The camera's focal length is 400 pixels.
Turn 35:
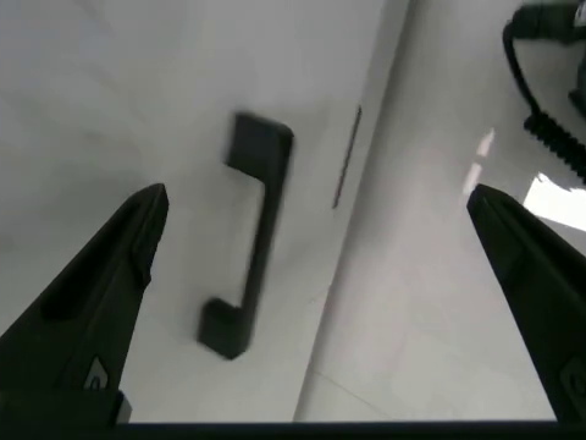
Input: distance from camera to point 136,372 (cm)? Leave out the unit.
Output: 22.5
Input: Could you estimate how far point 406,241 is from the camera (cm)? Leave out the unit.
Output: 52.8
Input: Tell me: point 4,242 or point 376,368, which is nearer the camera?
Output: point 4,242
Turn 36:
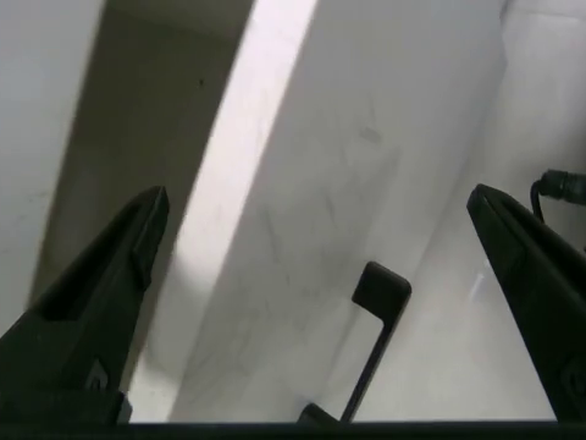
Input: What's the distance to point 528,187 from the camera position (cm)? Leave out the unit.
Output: 50.1
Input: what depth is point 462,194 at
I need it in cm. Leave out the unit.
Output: 55.6
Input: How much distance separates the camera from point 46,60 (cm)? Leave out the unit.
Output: 10.8
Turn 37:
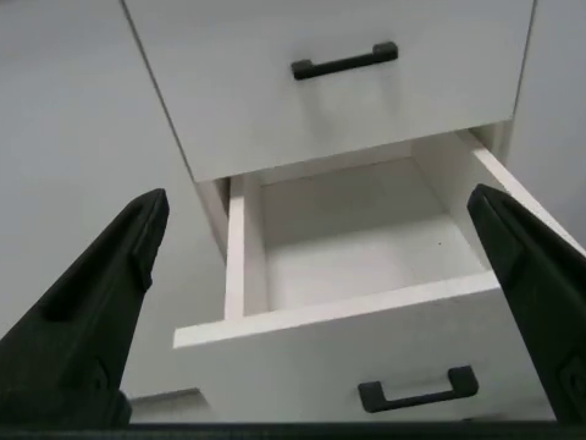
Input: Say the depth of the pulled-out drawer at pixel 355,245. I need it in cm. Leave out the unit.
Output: 57.8
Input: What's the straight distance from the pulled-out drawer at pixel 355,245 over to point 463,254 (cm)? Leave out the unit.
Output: 14.5
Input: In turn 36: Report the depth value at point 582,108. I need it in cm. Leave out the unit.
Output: 47.8
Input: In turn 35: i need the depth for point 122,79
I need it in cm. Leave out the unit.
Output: 16.2
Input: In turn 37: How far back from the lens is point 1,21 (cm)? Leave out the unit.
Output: 34.7
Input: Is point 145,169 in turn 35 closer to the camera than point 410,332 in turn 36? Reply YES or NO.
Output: YES.
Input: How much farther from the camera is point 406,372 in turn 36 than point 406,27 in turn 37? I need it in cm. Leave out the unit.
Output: 18.6
